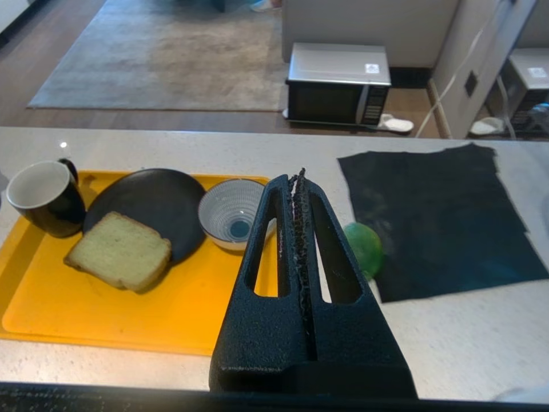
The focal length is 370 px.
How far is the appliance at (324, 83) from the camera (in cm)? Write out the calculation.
True size: about 46.4 cm
Opposite edges: (286, 82), (389, 87)
Size in pixels = sqrt((389 - 286)^2 + (87 - 82)^2) = 103 px
Distance = focal length * true size / size in pixels = 370 * 46.4 / 103 = 166.7 cm
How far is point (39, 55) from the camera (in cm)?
247.1
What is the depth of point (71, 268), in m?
0.548
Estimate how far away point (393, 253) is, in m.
0.528
